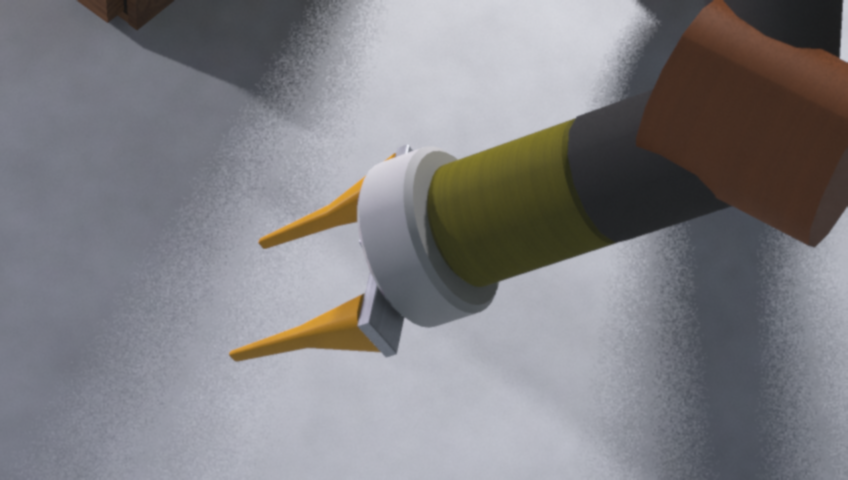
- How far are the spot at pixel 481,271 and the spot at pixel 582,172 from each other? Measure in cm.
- 6.3 cm
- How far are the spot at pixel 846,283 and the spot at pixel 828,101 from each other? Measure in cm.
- 38.6 cm
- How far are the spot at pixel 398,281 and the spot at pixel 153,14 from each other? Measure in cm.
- 41.4 cm
